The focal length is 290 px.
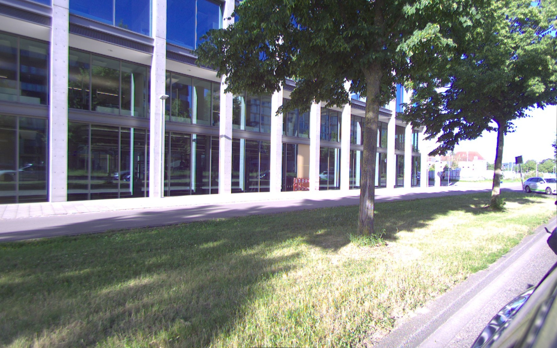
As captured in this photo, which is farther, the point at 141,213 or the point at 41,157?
the point at 41,157

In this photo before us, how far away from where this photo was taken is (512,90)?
11.9 m

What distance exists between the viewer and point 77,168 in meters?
13.2

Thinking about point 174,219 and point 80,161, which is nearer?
point 174,219

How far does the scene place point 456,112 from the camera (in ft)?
40.8

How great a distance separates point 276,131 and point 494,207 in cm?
1170

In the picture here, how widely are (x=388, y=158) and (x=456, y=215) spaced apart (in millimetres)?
19542

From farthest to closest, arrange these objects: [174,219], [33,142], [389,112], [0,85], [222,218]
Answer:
1. [389,112]
2. [0,85]
3. [33,142]
4. [222,218]
5. [174,219]

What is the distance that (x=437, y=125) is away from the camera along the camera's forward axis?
12904mm

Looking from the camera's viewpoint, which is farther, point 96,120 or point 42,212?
point 96,120

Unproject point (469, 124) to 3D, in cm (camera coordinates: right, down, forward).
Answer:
(879, -200, 1301)

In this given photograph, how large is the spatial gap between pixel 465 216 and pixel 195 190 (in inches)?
573

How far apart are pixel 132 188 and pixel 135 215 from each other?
319 inches

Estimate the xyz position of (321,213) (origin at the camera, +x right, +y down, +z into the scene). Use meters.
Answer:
(1.59, 1.40, 9.93)

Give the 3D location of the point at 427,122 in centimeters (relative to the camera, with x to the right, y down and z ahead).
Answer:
(715, -218, 1347)

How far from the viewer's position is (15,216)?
8219 millimetres

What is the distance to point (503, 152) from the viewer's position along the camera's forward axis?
12.3m

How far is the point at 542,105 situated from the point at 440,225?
10.8 meters

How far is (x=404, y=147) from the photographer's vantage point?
33.3 meters

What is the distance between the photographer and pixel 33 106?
39.4 feet

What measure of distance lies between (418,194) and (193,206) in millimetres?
15975

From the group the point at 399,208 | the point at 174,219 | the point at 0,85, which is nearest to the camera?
the point at 174,219

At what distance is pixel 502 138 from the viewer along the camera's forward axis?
1241 cm
